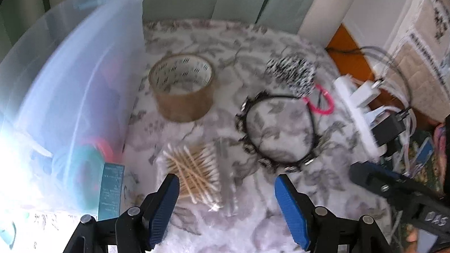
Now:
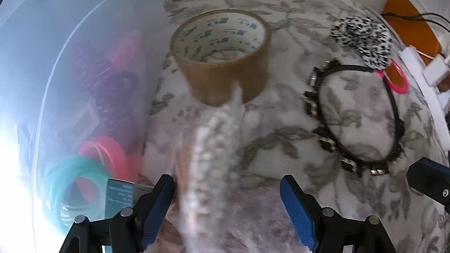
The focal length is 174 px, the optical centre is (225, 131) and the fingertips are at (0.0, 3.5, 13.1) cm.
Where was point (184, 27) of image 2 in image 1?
[158, 64]
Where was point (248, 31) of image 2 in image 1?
[202, 70]
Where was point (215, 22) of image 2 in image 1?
[180, 61]
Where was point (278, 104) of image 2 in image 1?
[217, 122]
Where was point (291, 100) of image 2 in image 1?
[226, 119]
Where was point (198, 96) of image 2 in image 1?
[163, 114]
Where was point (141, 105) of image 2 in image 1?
[123, 117]
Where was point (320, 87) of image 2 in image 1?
[249, 111]
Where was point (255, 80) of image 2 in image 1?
[202, 105]
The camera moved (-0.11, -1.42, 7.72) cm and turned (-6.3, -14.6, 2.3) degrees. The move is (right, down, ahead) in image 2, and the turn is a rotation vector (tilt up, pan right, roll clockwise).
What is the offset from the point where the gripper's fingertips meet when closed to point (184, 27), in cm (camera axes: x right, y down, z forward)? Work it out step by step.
Same point in image 1: (158, 64)
Lens distortion: too large to triangulate
Depth ≈ 13.9 cm
Right of the camera ≈ -3.9 cm
Down from the camera ≈ -9.8 cm
From the fingertips = (right, down, depth) − fingertips = (-3.9, -9.8, 13.9) − (0.0, 3.5, 13.1) = (-3.9, -13.3, 0.8) cm
If I closed now, would that point be between the fingertips? no
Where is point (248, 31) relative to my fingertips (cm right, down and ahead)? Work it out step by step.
Same point in image 1: (202, 70)
Lens distortion: too large to triangulate
Depth ≈ 15.2 cm
Right of the camera ≈ 2.3 cm
Down from the camera ≈ -10.0 cm
From the fingertips = (right, down, depth) − fingertips = (2.3, -10.0, 15.2) − (0.0, 3.5, 13.1) = (2.3, -13.5, 2.1) cm
If I closed now, would that point be between the fingertips? no
